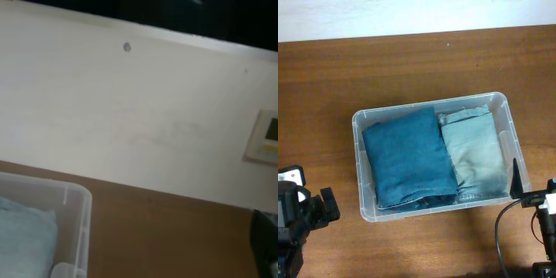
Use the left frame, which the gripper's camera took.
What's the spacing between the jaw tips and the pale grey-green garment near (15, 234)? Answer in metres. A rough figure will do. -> 0.19 metres
